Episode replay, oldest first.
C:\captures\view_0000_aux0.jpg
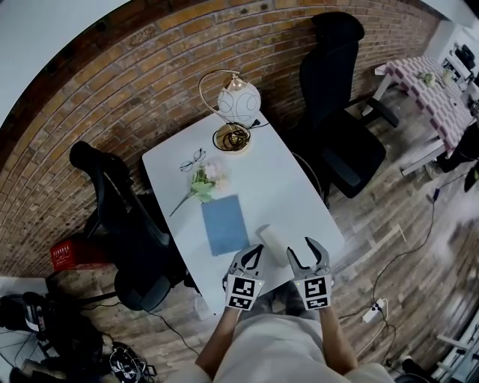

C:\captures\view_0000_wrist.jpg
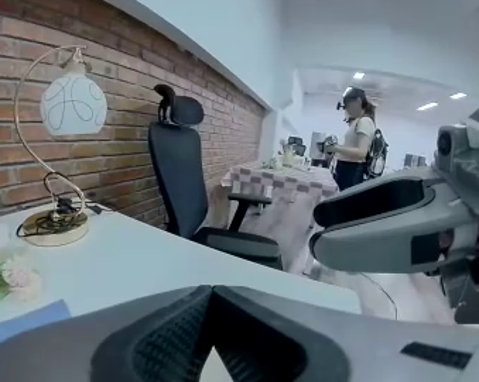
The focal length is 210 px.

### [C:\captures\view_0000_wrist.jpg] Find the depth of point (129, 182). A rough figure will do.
Approximately 3 ft.

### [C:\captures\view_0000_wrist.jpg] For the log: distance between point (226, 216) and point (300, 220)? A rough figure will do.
Approximately 4 ft.

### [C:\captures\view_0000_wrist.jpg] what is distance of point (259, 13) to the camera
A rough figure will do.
Approximately 5 ft.

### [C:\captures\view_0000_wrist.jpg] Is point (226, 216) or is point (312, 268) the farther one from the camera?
Point (226, 216).

